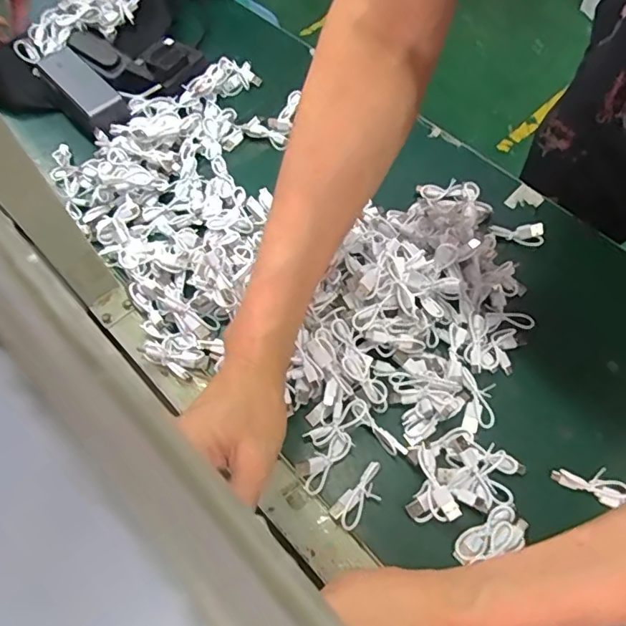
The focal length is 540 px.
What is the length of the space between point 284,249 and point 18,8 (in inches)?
26.05

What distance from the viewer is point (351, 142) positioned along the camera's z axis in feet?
1.188

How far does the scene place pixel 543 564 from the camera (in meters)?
0.295

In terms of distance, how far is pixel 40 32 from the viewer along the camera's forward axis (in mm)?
709

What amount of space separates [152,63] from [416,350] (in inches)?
19.06

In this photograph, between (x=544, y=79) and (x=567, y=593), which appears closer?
(x=567, y=593)

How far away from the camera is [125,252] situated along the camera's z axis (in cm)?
54.3

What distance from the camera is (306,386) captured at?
19.16 inches

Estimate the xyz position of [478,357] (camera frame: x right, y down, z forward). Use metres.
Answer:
(0.152, 0.041, 0.498)

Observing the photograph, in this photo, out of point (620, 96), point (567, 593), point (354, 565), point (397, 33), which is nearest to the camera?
point (567, 593)

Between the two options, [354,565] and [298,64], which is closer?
[354,565]

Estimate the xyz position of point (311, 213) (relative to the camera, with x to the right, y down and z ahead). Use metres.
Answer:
(-0.001, -0.068, 0.366)

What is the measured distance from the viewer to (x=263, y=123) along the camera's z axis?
2.178 feet

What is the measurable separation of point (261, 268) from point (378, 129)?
0.410 feet

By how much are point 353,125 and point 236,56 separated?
0.443 metres

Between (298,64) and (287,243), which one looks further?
(298,64)

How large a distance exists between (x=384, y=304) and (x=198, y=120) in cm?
35.0

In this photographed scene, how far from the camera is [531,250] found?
563 millimetres

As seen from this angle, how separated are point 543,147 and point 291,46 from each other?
1.177ft

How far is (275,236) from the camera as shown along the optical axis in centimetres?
38.1

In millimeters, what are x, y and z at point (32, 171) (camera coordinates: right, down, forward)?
(-243, -123, 470)

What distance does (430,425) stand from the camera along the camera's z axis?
473mm

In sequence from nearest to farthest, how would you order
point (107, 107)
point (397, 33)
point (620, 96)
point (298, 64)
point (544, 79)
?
point (397, 33) → point (620, 96) → point (107, 107) → point (298, 64) → point (544, 79)
